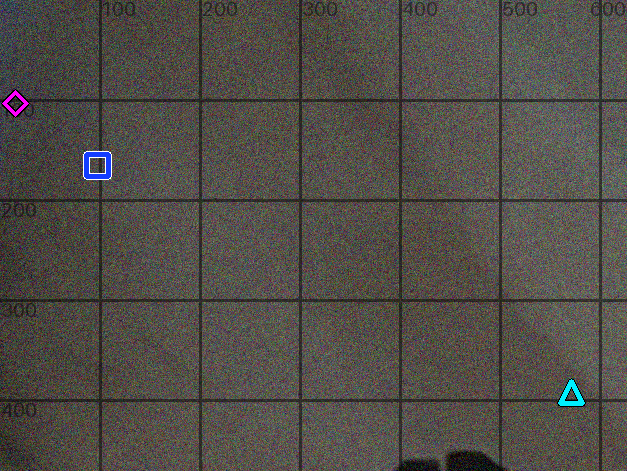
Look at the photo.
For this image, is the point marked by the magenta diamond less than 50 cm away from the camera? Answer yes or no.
yes
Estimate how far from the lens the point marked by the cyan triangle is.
23.9 cm
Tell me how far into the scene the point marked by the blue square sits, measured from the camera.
26.1 cm
